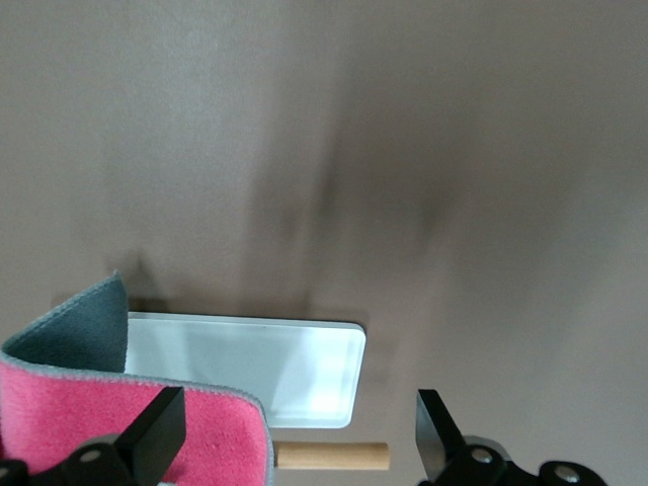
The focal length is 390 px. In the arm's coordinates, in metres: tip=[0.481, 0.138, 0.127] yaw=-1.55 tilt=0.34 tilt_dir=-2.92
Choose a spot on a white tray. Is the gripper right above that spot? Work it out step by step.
White tray: at (298, 365)
Going straight down, the gripper lands at: (298, 259)
Offset right in the picture ≈ -0.005 m
Offset up in the picture ≈ -0.090 m
Picture right, in the arm's axes = (cos(yaw), sin(yaw)) = (cos(-1.55), sin(-1.55)) = (0.021, -1.000)
Picture up, in the arm's axes = (-sin(yaw), cos(yaw)) = (1.000, 0.021)
Move = offset right × picture right + offset up × picture up = -0.005 × (0.021, -1.000) + (-0.090) × (1.000, 0.021) = (-0.090, 0.003) m
New position = tip + move = (0.481, 0.138) + (-0.090, 0.003) = (0.391, 0.141) m
Distance to move = √((-0.090)² + 0.003²) = 0.090 m
Lined up (within 0.02 m)? 0.090 ≥ 0.02, so no
